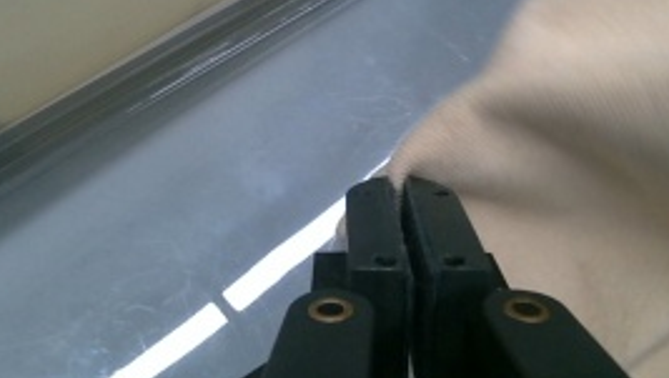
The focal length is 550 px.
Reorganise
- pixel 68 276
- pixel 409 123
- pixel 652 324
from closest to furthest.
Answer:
pixel 652 324
pixel 68 276
pixel 409 123

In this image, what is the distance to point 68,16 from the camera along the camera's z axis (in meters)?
0.117

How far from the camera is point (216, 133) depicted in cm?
13.6

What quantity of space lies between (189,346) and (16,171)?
0.191 ft

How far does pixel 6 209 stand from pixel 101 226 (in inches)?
0.86

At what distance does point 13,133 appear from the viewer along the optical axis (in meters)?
0.126

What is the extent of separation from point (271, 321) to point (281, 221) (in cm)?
2.3

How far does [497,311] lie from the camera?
0.208 feet

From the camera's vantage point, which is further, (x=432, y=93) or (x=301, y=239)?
(x=432, y=93)

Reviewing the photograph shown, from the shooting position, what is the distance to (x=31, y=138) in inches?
5.01

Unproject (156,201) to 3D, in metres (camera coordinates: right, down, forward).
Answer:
(-0.041, 0.003, 0.126)

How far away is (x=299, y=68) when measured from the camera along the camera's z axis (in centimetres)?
14.7

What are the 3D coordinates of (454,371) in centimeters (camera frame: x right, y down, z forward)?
(1.6, 2.4, 7.1)

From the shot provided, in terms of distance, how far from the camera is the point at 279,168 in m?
0.132

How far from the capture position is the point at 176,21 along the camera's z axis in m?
0.144

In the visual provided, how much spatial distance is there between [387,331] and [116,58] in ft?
0.337

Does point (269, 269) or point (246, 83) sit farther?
point (246, 83)

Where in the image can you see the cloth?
(625, 131)
